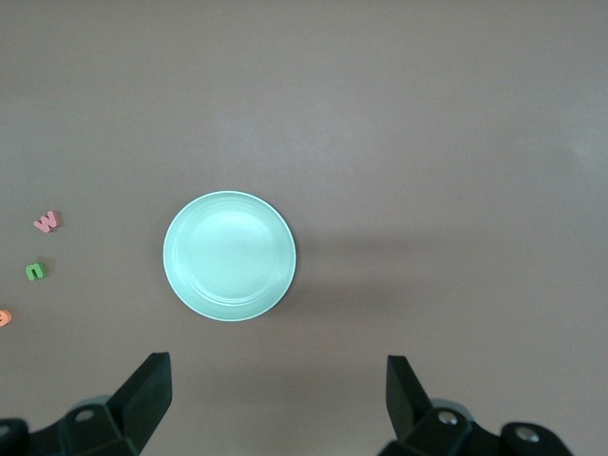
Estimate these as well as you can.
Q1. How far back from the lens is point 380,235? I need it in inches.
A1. About 22.5 inches.

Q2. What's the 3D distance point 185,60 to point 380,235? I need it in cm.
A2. It's about 39.1 centimeters.

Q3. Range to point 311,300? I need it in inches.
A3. That's 23.0 inches.

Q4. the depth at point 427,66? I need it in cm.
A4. Depth: 53.8 centimeters.

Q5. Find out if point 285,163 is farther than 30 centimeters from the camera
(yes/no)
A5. yes

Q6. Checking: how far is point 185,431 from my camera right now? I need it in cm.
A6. That's 61.3 centimeters.

